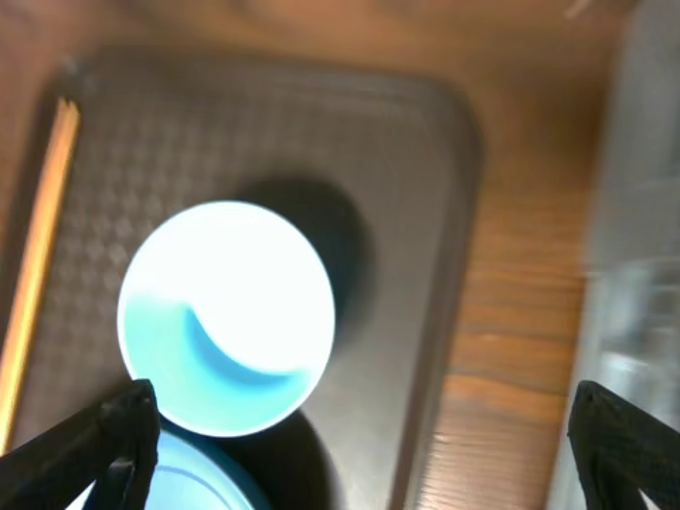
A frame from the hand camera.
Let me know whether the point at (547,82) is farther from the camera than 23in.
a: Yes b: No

b

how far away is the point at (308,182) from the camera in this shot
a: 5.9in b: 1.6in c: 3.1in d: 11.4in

d

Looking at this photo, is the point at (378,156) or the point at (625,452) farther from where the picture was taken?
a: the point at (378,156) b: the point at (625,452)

a

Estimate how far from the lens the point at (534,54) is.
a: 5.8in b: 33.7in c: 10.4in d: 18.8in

c

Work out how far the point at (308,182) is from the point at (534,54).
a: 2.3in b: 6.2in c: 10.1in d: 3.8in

b

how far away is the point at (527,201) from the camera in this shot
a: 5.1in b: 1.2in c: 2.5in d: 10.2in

d

